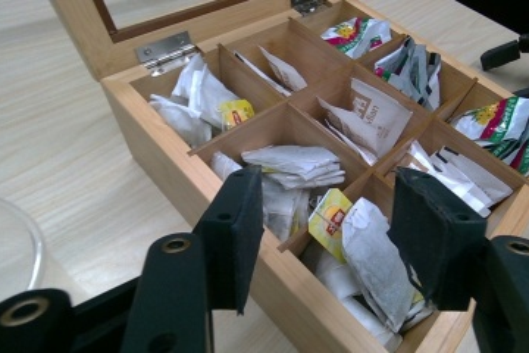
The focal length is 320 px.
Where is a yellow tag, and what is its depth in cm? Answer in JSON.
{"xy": [328, 219], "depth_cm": 15.6}
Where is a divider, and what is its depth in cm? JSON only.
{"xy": [299, 239], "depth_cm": 15.0}
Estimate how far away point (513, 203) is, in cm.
18.0
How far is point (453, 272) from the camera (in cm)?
7.6
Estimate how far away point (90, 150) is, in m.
0.247
